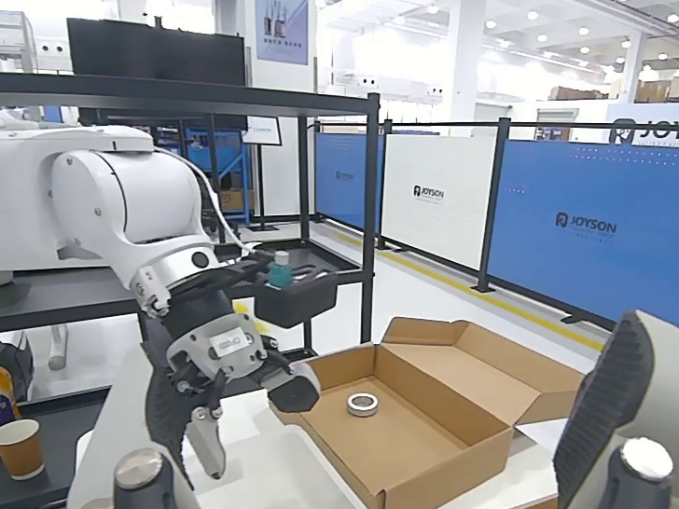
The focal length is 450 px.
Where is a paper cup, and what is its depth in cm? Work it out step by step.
Position in the image: (17, 442)
Edges: (13, 421), (20, 480)
Span in the image = √((20 - 13)² + (480 - 421)²) = 59 px
True span ≈ 10.0 cm
Distance from the camera = focal length × true span / span in the image = 450 × 10.0 / 59 = 76.3 cm
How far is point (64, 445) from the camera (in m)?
0.844
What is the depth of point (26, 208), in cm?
34.7
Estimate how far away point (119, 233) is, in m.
0.345
